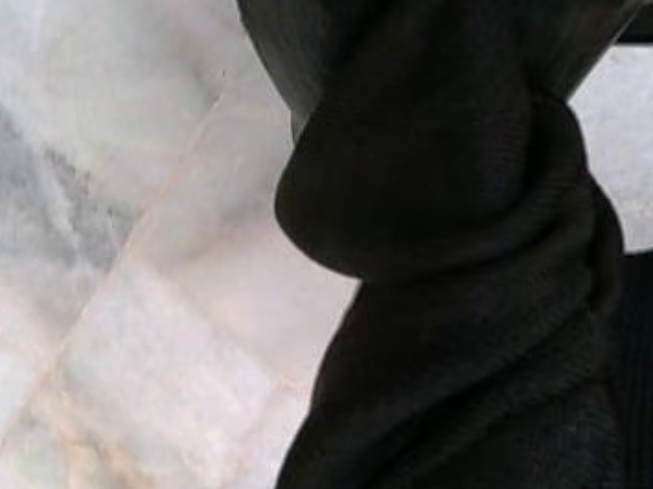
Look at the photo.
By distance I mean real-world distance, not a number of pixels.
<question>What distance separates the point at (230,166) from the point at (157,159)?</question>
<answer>about 0.072m</answer>
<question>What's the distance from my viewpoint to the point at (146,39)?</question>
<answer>about 0.708m</answer>
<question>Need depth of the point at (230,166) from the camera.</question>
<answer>about 0.747m</answer>
